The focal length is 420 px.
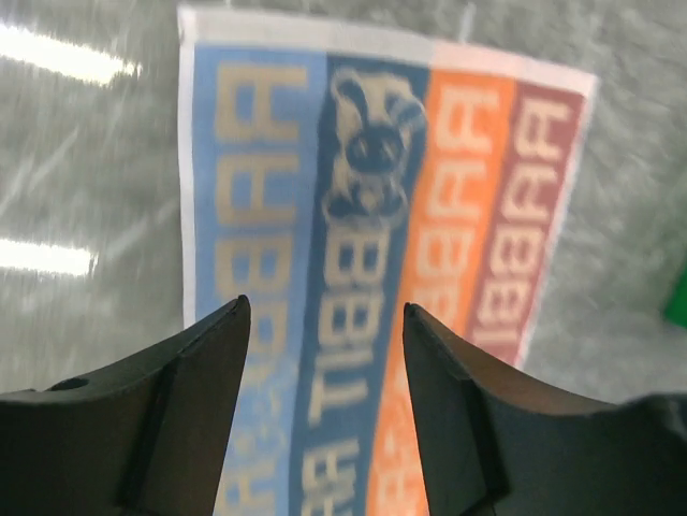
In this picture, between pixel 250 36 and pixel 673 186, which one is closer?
pixel 250 36

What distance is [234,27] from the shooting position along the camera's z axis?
18.5 cm

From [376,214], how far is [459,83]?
8.8 cm

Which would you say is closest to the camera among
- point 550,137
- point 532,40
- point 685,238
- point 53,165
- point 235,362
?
point 235,362

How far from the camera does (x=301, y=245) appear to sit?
23.3cm

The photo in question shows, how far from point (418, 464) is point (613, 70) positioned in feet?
1.044

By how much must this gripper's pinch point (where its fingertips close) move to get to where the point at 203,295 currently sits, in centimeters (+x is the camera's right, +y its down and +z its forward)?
(-6.7, 0.0, 7.2)

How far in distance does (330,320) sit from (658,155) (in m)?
0.289

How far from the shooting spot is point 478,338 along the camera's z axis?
0.313 m

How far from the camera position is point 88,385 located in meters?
0.074

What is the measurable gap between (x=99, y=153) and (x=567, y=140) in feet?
0.917

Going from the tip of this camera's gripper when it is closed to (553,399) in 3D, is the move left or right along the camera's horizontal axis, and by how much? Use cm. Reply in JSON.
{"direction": "right", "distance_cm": 4.0}

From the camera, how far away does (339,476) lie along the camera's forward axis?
0.307m

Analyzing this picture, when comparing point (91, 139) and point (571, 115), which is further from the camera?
point (571, 115)

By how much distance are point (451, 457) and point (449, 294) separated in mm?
210

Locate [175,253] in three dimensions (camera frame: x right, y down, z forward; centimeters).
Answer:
(-8.3, -0.4, 20.8)

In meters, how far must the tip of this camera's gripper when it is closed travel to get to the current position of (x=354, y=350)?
0.131

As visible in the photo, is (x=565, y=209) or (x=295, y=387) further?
(x=565, y=209)

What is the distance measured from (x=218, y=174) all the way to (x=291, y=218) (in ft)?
0.144

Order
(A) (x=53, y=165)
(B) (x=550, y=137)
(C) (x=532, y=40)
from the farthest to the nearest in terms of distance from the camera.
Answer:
(B) (x=550, y=137) > (C) (x=532, y=40) > (A) (x=53, y=165)

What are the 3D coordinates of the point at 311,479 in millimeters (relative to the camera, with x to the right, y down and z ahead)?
(-21, 155, 296)

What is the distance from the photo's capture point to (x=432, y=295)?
28.1 centimetres

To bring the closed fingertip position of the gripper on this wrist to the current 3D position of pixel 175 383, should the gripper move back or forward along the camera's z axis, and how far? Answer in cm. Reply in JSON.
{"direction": "back", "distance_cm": 6.4}

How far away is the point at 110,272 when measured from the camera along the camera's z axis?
7.86 inches

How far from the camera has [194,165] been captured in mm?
198

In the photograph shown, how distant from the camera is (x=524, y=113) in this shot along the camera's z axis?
0.856 feet

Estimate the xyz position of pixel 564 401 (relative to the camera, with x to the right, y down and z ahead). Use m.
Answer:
(0.035, 0.022, 0.066)
